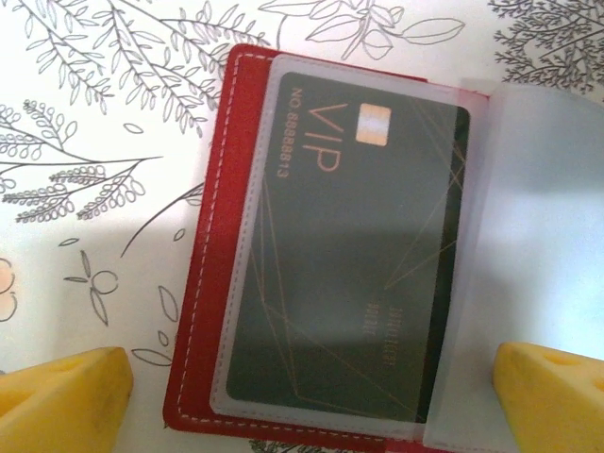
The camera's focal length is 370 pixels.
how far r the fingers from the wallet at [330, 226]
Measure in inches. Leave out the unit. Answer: 1.4
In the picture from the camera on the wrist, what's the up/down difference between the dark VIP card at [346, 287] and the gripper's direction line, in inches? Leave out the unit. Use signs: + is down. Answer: -0.5
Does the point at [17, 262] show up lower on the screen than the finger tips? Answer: no
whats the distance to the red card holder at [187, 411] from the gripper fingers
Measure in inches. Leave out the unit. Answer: 1.3
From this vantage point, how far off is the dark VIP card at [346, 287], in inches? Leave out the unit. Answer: 3.9
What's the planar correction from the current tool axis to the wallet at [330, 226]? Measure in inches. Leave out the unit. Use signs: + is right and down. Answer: (0.2, -1.1)
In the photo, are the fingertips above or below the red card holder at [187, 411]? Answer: above
